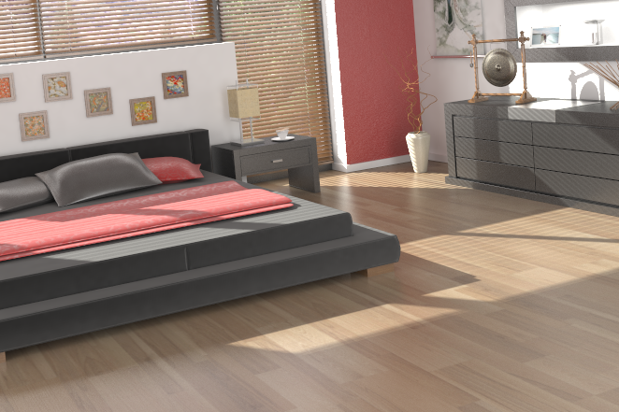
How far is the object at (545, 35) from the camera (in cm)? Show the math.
Opposite edges: (531, 36), (559, 35)
True size ≈ 20.4 cm
Size in the image = √((559 - 531)² + (36 - 35)²) = 28 px
Focal length ≈ 830 px
Distance = focal length · true size / size in the image = 830 · 20.4 / 28 = 604.7 cm
